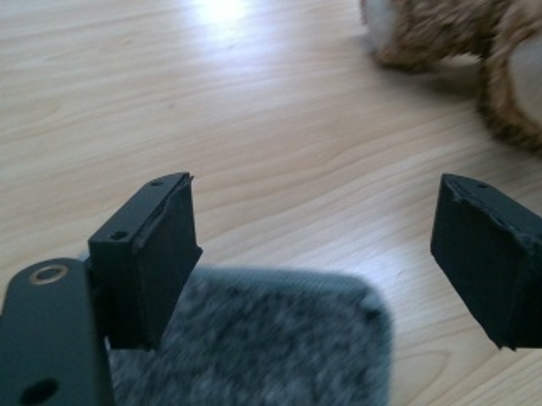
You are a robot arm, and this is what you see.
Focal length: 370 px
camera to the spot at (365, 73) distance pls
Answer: 27.8 cm
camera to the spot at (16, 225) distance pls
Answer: 20.8 cm
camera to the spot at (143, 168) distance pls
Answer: 22.9 cm
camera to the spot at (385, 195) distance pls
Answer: 21.2 cm
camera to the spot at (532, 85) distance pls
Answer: 17.9 cm
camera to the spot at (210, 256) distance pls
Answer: 19.4 cm
